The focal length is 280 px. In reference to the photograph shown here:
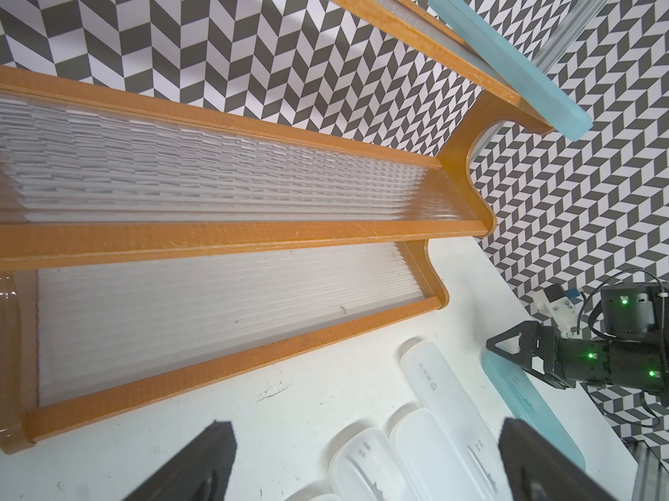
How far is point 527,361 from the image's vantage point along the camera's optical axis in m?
0.374

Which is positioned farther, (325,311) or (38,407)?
(325,311)

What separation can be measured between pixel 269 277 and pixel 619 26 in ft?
2.447

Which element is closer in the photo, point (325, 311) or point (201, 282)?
point (201, 282)

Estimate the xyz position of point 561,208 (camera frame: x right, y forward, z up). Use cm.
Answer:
(51.1, 60.5, 8.9)

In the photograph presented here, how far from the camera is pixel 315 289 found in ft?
1.274

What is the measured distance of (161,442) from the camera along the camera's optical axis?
9.44 inches

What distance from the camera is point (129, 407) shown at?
22.9cm

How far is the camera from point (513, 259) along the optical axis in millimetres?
698

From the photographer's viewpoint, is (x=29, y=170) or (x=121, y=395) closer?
(x=29, y=170)

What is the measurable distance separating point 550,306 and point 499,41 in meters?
0.354

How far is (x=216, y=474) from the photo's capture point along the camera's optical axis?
3.33 inches

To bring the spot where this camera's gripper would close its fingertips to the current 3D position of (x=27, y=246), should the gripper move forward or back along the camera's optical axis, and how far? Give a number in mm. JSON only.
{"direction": "forward", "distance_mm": 51}

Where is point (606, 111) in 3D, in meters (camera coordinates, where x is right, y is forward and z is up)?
(0.530, 0.529, 0.256)

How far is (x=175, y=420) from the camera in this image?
0.252m

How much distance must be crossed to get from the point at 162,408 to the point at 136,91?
0.306 m

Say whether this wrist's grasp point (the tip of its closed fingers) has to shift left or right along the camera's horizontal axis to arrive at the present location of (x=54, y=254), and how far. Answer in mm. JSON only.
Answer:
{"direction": "left", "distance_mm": 141}

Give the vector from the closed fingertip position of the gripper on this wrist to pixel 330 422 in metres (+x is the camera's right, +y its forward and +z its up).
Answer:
(-0.010, 0.212, -0.124)

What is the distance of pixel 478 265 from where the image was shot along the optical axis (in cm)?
63.4

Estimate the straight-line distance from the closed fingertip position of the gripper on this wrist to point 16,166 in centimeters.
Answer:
21.7

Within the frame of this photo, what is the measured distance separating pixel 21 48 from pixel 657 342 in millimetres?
692

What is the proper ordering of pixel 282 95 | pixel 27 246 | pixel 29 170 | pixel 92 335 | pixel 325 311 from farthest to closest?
pixel 282 95, pixel 325 311, pixel 92 335, pixel 29 170, pixel 27 246

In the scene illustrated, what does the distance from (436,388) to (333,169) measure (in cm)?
31.0

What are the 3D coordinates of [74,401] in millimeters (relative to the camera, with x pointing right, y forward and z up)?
(-195, 219, -107)

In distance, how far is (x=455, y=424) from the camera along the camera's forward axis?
0.362 m

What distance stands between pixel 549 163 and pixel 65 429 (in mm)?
849

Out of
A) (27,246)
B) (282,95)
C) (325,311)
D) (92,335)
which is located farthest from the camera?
(282,95)
